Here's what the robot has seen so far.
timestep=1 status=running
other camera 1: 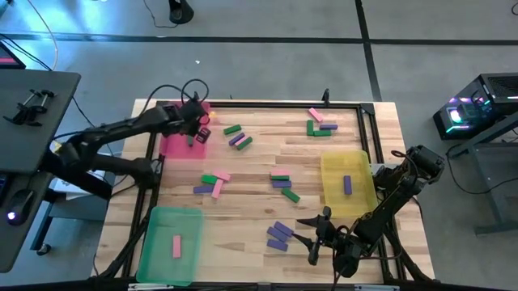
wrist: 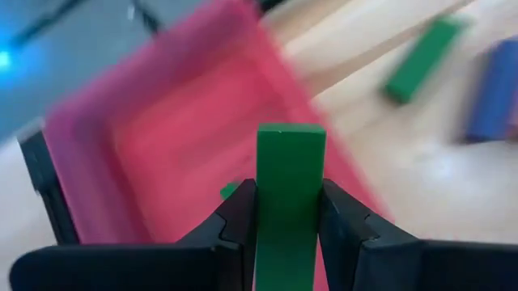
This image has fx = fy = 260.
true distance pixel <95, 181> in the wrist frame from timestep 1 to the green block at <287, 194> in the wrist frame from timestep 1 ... 0.20 m
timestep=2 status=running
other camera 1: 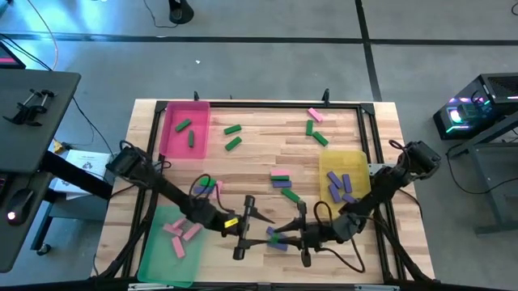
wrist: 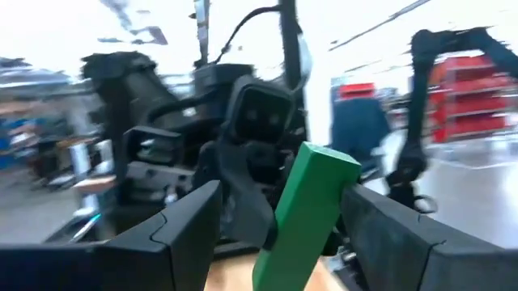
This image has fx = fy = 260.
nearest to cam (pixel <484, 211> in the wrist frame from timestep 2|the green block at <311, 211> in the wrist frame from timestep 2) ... the green block at <311, 211> in the wrist frame from timestep 2
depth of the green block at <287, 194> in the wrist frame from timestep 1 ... 0.09 m
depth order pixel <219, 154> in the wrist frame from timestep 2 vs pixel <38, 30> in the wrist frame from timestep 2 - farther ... pixel <38, 30> in the wrist frame from timestep 2
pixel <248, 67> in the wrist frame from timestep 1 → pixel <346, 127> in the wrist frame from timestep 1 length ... 0.11 m
